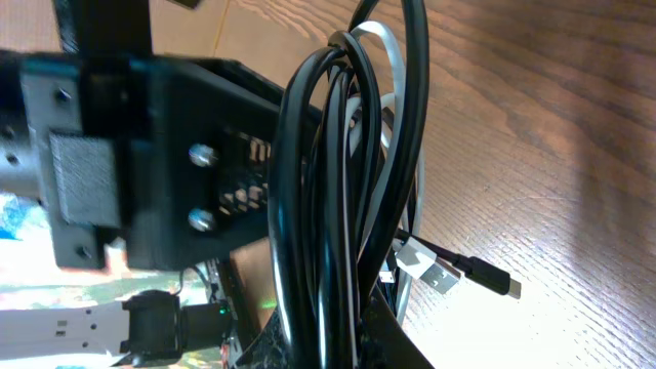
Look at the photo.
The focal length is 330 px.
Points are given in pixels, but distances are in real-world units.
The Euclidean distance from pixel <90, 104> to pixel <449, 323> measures 9.4 inches.
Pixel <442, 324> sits 9.3 inches from the camera.
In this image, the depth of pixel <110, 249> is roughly 4.2 inches.
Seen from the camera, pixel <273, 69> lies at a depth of 20.5 inches.
